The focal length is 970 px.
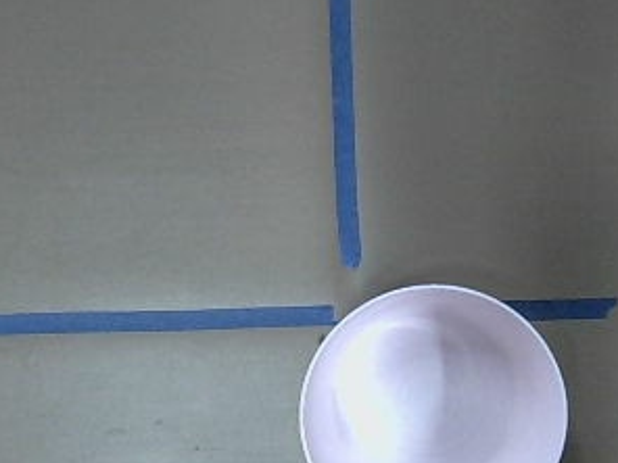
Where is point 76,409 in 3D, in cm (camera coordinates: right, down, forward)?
(-11.4, 8.8, 47.9)

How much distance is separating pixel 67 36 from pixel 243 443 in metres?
0.210

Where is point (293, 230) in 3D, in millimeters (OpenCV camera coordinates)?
(-7, 0, 468)

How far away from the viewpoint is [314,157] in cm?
46.6

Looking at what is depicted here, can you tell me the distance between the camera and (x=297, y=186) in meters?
0.467

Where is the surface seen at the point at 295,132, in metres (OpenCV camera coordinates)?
(-0.006, -0.046, 0.467)

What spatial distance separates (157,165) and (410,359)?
152 millimetres

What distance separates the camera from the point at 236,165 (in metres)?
0.469

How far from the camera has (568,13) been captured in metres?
0.455

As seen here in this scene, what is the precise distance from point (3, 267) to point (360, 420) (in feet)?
0.614

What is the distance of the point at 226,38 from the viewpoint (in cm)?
46.8

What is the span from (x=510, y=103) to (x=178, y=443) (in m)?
0.230

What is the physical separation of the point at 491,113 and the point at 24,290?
0.240 metres

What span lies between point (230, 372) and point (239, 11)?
0.561 feet

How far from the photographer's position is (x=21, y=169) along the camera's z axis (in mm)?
478

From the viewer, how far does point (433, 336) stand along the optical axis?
45.9cm

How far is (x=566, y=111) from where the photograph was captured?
0.456 metres

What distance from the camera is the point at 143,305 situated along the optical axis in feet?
1.559
